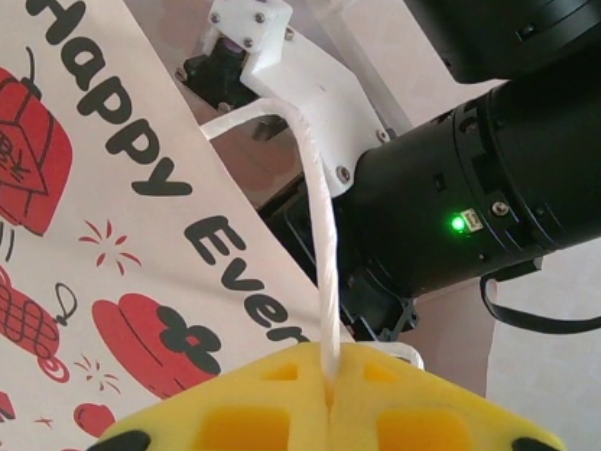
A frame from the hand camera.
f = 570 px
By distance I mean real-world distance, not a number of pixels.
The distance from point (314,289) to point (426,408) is 9.1 cm.
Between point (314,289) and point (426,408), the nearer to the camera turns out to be point (426,408).
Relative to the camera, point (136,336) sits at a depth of 20.9 cm.
